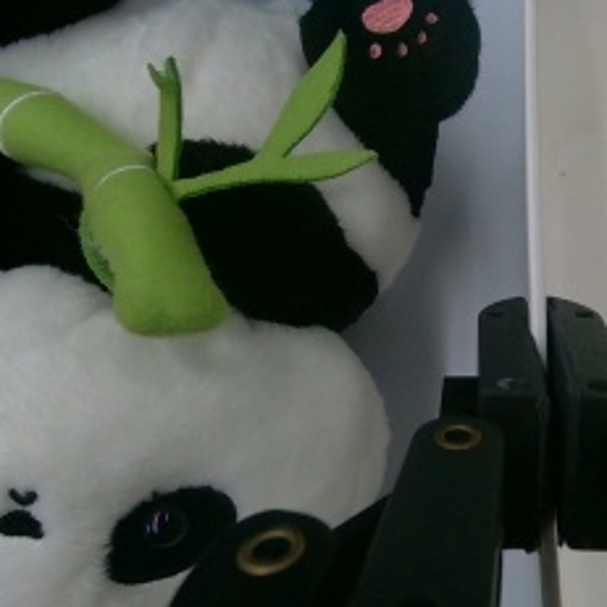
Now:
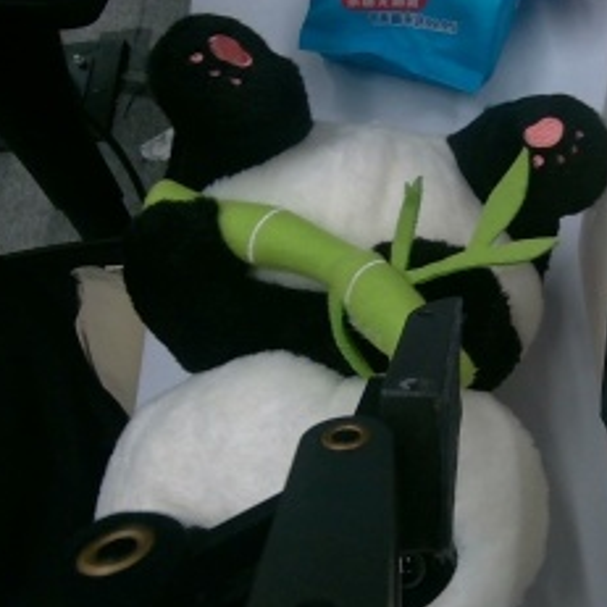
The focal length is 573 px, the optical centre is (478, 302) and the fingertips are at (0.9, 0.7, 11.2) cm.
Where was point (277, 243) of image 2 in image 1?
[29, 134]
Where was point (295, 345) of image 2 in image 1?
[67, 261]
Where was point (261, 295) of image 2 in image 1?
[34, 197]
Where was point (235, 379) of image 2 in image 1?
out of view
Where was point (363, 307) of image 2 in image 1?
[94, 222]
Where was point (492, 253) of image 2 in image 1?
[284, 165]
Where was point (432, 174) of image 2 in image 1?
[259, 62]
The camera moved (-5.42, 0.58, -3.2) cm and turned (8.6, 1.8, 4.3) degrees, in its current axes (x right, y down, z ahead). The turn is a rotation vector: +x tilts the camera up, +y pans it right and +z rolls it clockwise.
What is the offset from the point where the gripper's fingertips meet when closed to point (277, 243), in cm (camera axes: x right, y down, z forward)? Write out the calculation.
Match in image 1: (29, 134)
Lens distortion: small
Without the rotation = (29, 134) rotated by (-8.6, -1.8, -4.3) degrees = (4, 255)
Parallax in x = 4 - 277 = -273 px
Pixels from centre = 4 - 478 = -474 px
Depth = (focal length · move right - pixels from centre · move ahead) / parallax = (573 · (-5.42) - (-474) · (-3.2)) / (-273) = (-3105.66 - 1516.8) / (-273) = -4622.46 / (-273) = 16.9 cm
Right of the camera = (x - centre x) · depth / focal length = (277 - 478) · 16.9 / 573 = -5.9 cm
Down from the camera = (y - centre y) · depth / focal length = (243 - 302) · 16.9 / 573 = -1.7 cm
Offset = (right, down, depth) - fingertips = (-5.9, -1.7, 16.9) - (0.9, 0.7, 11.2) = (-6.8, -2.4, 5.7) cm
If I closed now, would that point be between the fingertips? no
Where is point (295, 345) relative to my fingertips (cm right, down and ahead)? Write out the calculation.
Match in image 1: (67, 261)
Lens distortion: small
Without the rotation = (67, 261) rotated by (-8.6, -1.8, -4.3) degrees = (38, 380)
Parallax in x = 38 - 295 = -257 px
Pixels from centre = 38 - 478 = -440 px
Depth = (focal length · move right - pixels from centre · move ahead) / parallax = (573 · (-5.42) - (-440) · (-3.2)) / (-257) = (-3105.66 - 1408) / (-257) = -4513.66 / (-257) = 17.6 cm
Right of the camera = (x - centre x) · depth / focal length = (295 - 478) · 17.6 / 573 = -5.6 cm
Down from the camera = (y - centre y) · depth / focal length = (345 - 302) · 17.6 / 573 = 1.3 cm
Offset = (right, down, depth) - fingertips = (-5.6, 1.3, 17.6) - (0.9, 0.7, 11.2) = (-6.5, 0.6, 6.4) cm
If I closed now, would that point be between the fingertips? no
